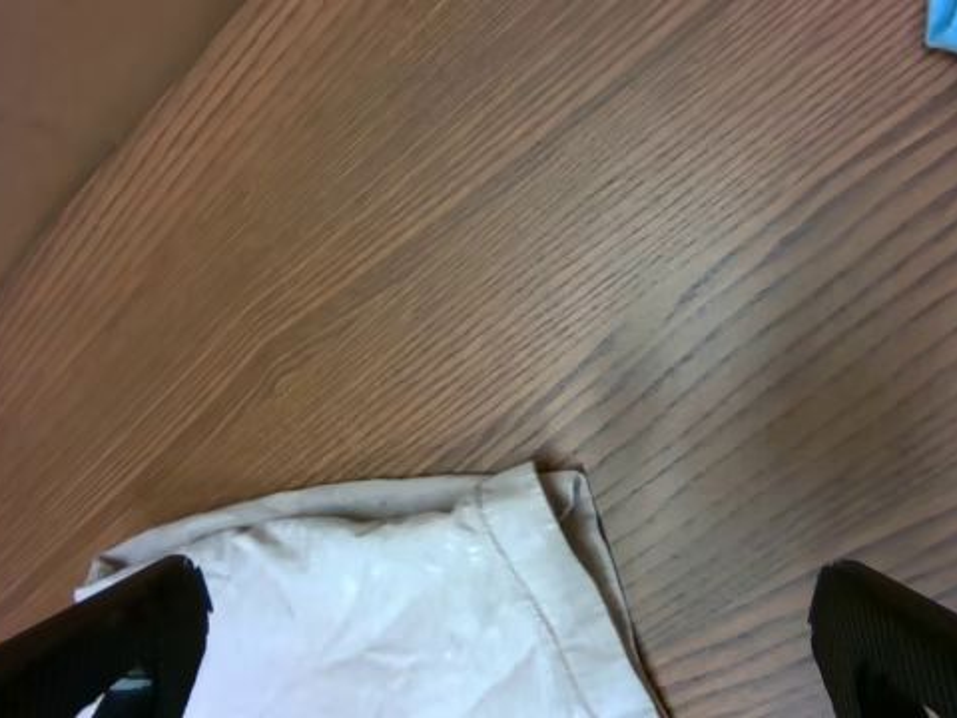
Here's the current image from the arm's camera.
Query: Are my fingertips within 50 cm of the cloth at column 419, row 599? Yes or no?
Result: Yes.
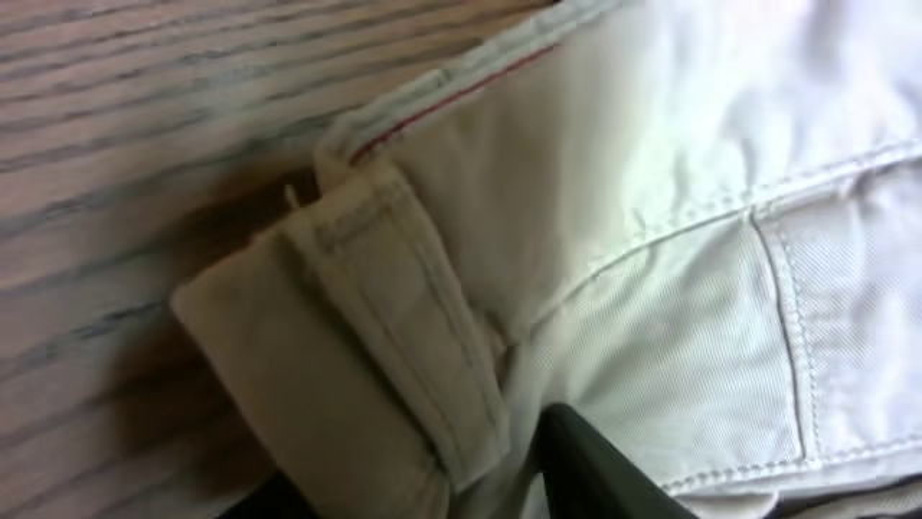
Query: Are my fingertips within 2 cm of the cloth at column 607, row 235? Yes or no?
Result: No.
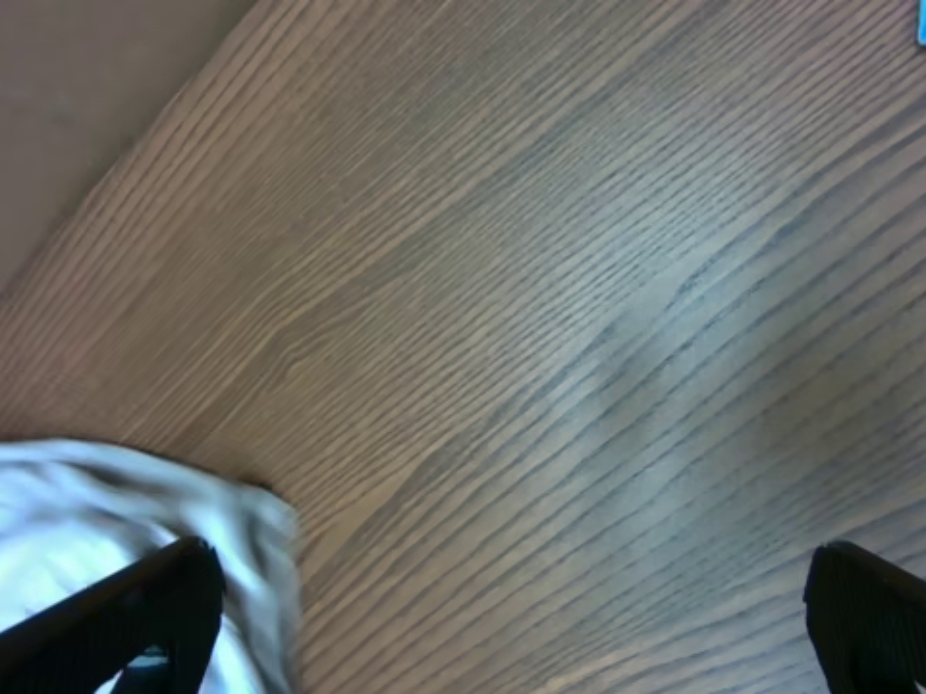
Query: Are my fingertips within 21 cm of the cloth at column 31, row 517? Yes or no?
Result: No.
